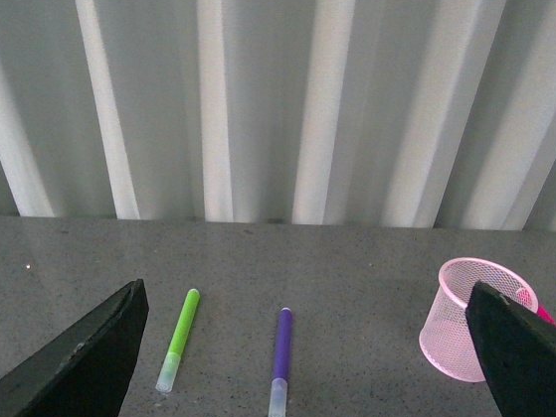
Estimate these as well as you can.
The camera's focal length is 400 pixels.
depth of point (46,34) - 514 mm
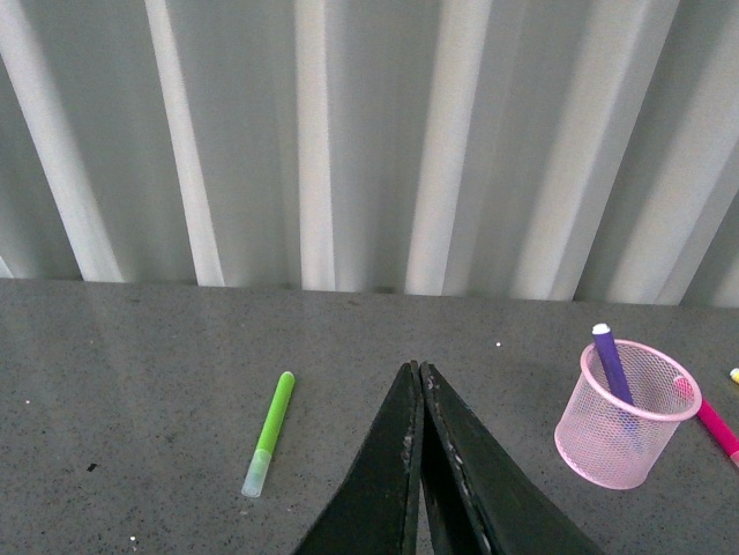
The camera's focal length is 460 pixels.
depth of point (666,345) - 579 mm
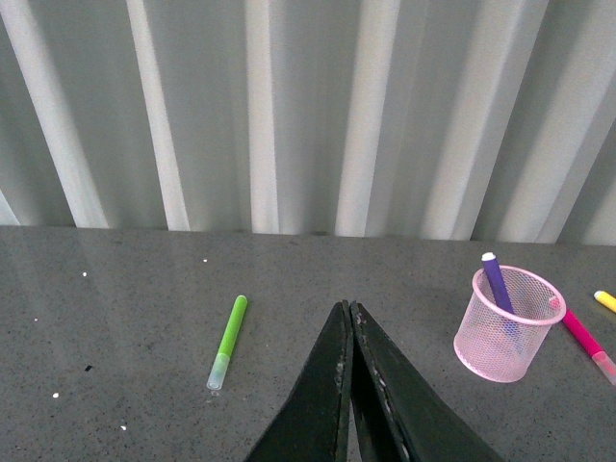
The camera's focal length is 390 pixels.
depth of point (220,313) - 489 mm
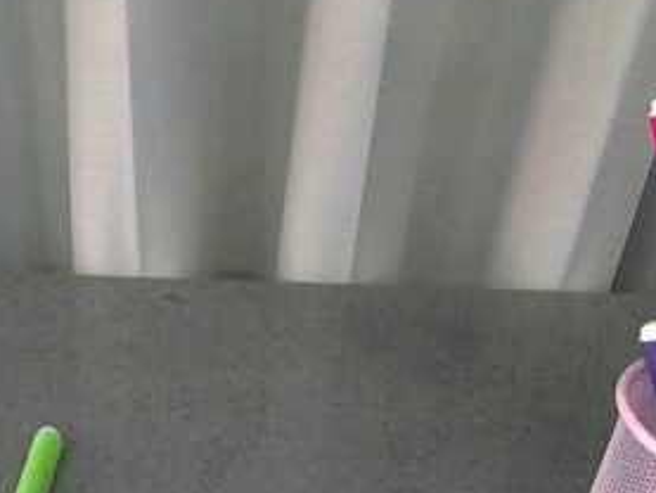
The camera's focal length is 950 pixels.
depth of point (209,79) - 602 mm
